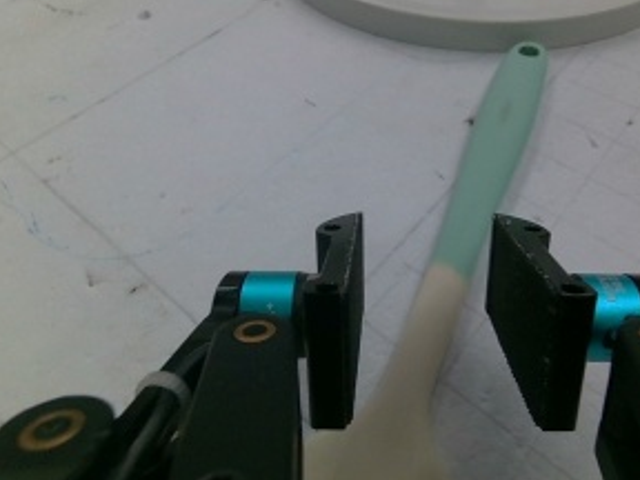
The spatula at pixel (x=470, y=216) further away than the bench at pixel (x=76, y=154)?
No.
